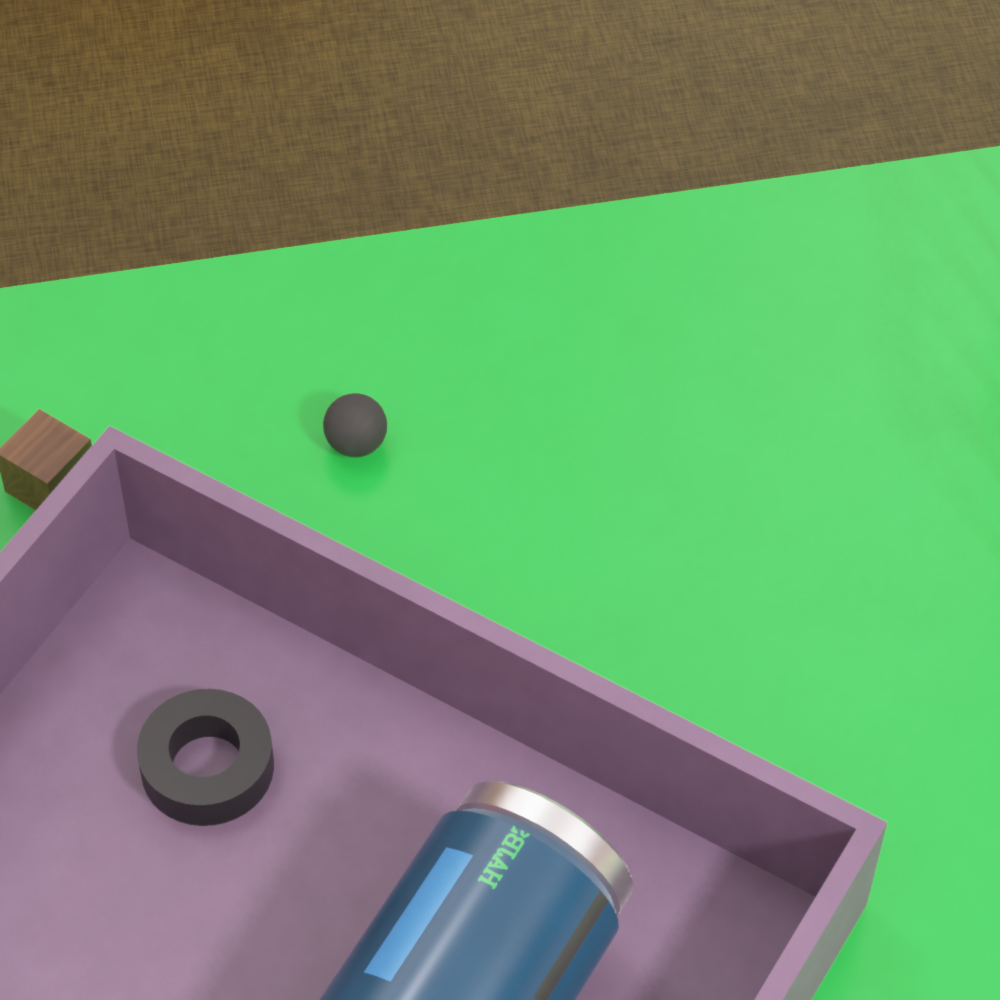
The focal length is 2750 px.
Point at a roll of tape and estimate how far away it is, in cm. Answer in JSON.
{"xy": [220, 788], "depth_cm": 121.9}
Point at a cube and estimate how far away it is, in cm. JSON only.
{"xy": [40, 457], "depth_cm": 131.2}
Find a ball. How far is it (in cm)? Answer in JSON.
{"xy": [355, 425], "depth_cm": 132.9}
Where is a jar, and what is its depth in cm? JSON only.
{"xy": [494, 907], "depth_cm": 109.0}
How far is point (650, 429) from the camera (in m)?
1.365
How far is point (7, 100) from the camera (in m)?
2.652
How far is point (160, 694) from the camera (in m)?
1.269
